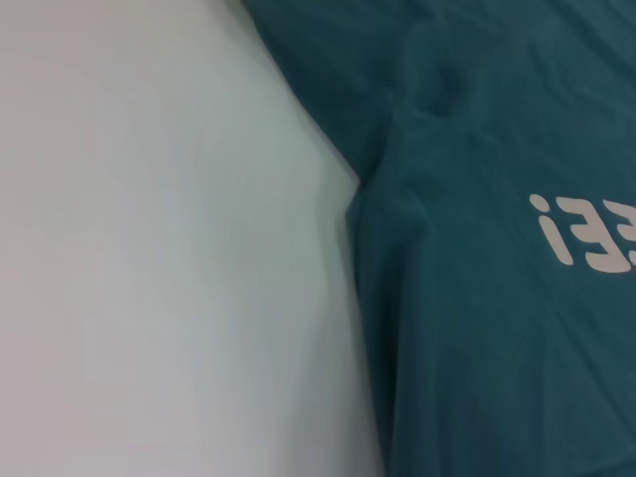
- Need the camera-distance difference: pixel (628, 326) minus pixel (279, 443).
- 10.4 centimeters
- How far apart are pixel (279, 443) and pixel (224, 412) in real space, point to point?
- 2.2 centimeters
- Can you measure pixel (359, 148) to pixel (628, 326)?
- 16.3 centimeters
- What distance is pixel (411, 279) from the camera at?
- 25.4 centimeters
